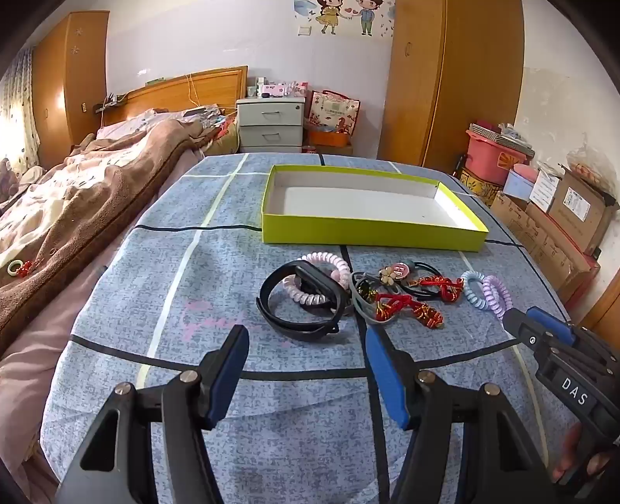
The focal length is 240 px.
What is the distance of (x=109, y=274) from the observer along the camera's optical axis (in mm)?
186

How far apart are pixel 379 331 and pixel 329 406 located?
60 mm

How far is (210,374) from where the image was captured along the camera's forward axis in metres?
0.071

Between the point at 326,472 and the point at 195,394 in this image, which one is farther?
the point at 326,472

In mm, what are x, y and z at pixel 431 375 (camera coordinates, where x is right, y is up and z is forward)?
(45, -44, 71)

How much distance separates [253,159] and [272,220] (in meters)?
0.285

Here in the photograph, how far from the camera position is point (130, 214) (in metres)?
0.469

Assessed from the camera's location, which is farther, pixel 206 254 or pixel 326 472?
pixel 206 254

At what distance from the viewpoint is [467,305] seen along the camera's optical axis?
0.631 ft

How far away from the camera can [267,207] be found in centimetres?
26.3

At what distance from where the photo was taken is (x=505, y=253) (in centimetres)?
26.7

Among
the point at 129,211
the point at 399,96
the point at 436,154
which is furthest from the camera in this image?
the point at 399,96

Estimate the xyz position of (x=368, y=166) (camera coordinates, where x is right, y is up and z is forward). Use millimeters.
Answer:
(116, 171, 447)

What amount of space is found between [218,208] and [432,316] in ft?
0.890

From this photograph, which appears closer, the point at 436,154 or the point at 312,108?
the point at 436,154

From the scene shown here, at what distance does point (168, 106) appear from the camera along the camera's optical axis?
1401mm

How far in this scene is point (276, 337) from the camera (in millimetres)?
161

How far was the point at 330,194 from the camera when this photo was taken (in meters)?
0.337

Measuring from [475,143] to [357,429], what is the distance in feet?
4.138

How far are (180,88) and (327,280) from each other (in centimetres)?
201.7

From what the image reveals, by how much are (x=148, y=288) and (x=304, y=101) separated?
1.353 meters

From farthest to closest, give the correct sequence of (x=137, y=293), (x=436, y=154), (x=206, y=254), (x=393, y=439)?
(x=436, y=154)
(x=206, y=254)
(x=137, y=293)
(x=393, y=439)

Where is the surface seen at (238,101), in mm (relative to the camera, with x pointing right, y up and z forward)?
(-415, 898, 1166)
